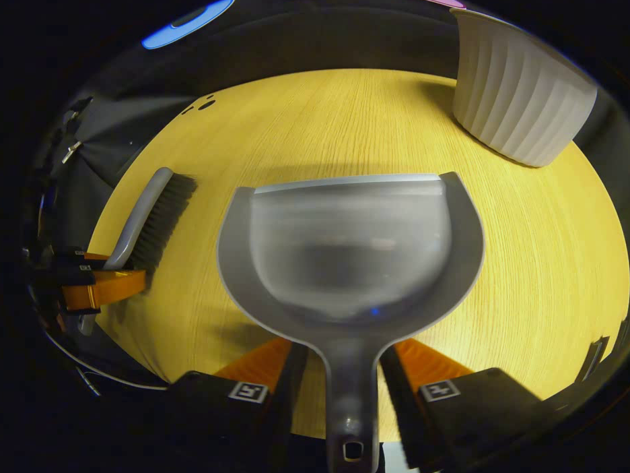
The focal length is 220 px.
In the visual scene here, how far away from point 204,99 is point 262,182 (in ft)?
1.94

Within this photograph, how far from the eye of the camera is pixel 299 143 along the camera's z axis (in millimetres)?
272

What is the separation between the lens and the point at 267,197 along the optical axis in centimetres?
18.0

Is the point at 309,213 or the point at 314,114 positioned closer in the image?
the point at 309,213

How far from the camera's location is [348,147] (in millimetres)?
250

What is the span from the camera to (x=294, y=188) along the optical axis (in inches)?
6.77

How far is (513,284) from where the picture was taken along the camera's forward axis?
0.437ft

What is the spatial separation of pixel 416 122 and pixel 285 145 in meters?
0.20

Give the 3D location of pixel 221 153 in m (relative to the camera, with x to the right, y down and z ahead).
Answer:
(-0.155, -0.152, 0.304)

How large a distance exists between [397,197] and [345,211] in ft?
0.14

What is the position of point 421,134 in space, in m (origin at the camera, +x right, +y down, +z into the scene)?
(0.142, -0.162, 0.239)

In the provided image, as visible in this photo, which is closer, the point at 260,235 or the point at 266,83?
the point at 260,235

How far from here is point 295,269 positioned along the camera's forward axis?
6.50 inches

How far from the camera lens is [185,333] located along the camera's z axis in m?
0.19

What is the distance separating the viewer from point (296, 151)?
0.867 ft

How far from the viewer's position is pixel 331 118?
0.29m

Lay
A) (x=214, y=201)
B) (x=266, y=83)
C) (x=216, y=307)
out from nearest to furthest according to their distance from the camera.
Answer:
(x=216, y=307)
(x=214, y=201)
(x=266, y=83)

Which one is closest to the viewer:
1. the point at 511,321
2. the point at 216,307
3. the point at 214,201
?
the point at 511,321

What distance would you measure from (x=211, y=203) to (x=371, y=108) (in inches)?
11.66

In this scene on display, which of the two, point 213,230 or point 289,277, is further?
point 213,230

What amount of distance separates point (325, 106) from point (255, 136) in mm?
132

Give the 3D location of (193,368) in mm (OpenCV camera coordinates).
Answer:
(-141, 162, 167)

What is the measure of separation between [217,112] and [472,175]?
1.771ft
